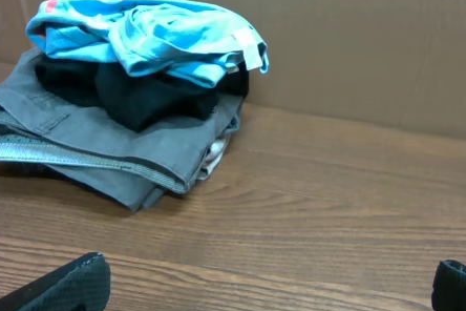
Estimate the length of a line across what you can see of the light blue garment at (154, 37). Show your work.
Physical span ~ 24.4 cm
Edge pixels: (32, 18), (266, 55)
Apparent span = sqrt((266 - 32)**2 + (55 - 18)**2) = 237 px
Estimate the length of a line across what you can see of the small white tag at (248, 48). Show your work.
Physical span ~ 4.6 cm
Edge pixels: (240, 29), (257, 68)
Apparent span = sqrt((257 - 240)**2 + (68 - 29)**2) = 43 px
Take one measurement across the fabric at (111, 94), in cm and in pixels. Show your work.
Physical span ~ 18.0 cm
Edge pixels: (47, 90), (217, 101)
Apparent span = sqrt((217 - 47)**2 + (101 - 90)**2) = 170 px
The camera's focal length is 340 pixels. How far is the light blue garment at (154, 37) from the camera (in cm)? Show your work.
Depth = focal length * physical span / apparent span = 340 * 24.4 / 237 = 35.0 cm
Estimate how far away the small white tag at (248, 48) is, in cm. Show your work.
Depth = focal length * physical span / apparent span = 340 * 4.6 / 43 = 36.4 cm
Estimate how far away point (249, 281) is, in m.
0.293
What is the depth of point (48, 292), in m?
0.071
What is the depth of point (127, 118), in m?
0.329
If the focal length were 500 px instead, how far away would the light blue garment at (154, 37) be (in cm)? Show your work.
Depth = focal length * physical span / apparent span = 500 * 24.4 / 237 = 51.5 cm
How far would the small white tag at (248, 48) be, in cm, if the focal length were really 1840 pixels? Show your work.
Depth = focal length * physical span / apparent span = 1840 * 4.6 / 43 = 196.8 cm
